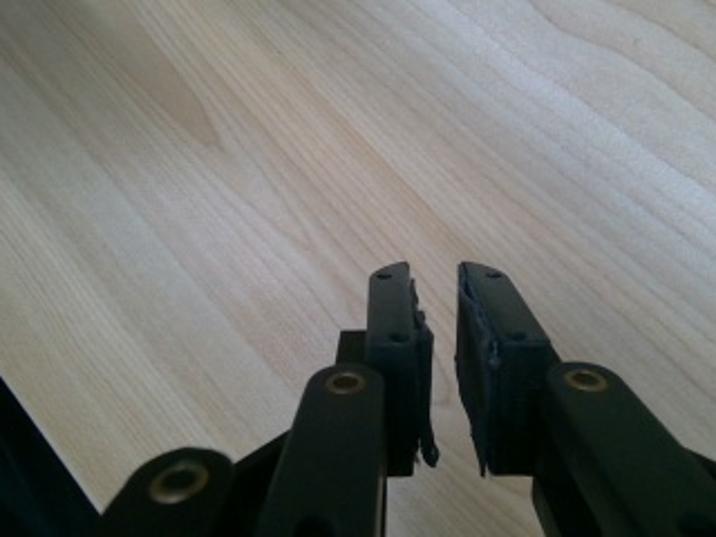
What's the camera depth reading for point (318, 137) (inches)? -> Estimated at 6.5in.
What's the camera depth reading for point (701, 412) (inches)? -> Estimated at 5.1in.
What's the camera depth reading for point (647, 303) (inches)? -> Estimated at 5.4in.
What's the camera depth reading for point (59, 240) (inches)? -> Estimated at 7.4in.
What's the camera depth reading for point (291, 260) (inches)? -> Estimated at 6.5in.
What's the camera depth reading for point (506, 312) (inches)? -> Estimated at 3.3in.
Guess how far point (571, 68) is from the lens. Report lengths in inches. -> The depth is 5.8in.
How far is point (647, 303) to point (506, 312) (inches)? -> Roughly 3.1in.
